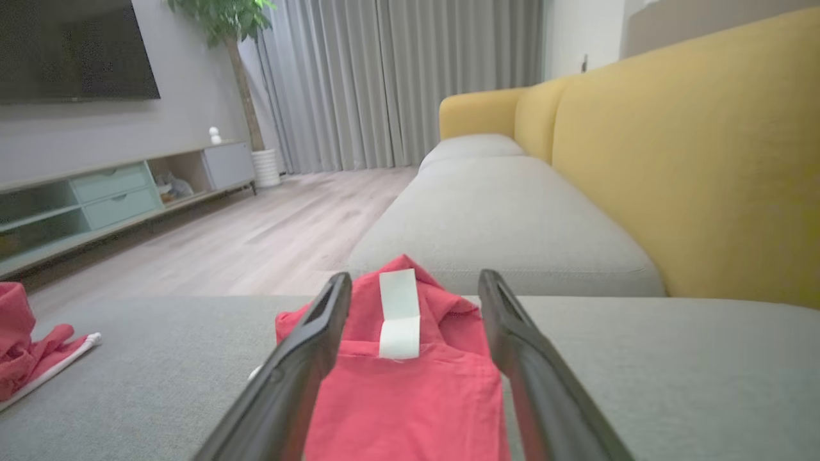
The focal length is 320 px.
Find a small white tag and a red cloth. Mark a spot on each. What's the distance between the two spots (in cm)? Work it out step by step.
Small white tag: at (400, 338), depth ≈ 20.5 cm
Red cloth: at (414, 408), depth ≈ 18.6 cm
Gap in the image plane ≈ 3.8 cm
Depth gap = 20.5 - 18.6 = 1.9 cm
Total distance = √(gap in the image plane² + depth gap²) = √(3.8² + 1.9²) = 4.2 cm
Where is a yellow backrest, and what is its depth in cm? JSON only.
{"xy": [687, 145], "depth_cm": 47.1}
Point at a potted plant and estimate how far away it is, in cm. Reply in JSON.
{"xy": [232, 20], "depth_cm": 259.4}
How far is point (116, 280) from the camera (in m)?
1.45
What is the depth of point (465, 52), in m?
3.02
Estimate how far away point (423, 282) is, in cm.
24.3
